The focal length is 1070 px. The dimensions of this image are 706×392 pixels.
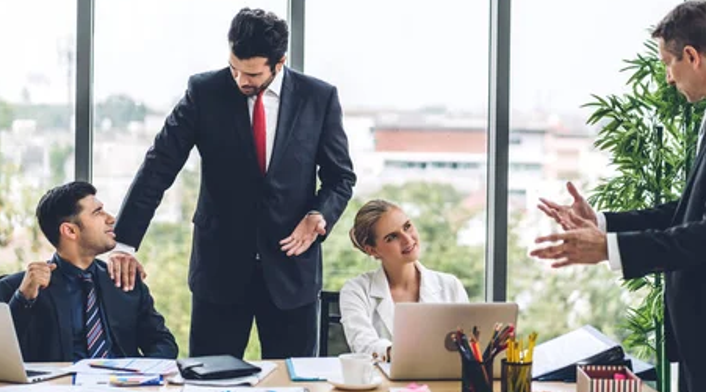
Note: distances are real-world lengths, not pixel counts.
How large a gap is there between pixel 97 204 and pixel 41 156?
856mm

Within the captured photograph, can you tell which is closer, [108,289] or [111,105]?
[108,289]

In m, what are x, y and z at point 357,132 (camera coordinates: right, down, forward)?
(0.02, -0.26, 4.35)

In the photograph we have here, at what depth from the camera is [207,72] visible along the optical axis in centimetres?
368

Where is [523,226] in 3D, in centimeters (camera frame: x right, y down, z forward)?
(71, 13, 446)

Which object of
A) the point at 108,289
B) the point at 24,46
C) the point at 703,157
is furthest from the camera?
the point at 24,46

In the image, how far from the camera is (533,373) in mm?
2773

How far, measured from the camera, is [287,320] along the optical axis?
11.7ft

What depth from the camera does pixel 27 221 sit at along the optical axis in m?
4.19

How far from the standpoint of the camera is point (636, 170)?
3.92 meters

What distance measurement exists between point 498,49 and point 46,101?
1814 millimetres

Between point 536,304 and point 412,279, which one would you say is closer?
point 412,279

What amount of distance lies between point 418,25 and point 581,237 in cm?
184

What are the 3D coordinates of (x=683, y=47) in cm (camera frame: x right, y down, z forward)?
(86, -39, 279)

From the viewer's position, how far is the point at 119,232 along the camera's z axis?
3.59 m

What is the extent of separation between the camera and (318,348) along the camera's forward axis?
3.52 metres

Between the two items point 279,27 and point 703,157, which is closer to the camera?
point 703,157

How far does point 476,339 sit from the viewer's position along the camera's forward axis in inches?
103

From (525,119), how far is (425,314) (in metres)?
1.99

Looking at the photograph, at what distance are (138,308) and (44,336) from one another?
1.04 ft

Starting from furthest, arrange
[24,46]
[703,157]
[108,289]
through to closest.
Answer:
[24,46], [108,289], [703,157]

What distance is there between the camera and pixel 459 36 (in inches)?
172

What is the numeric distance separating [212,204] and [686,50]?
1.61m
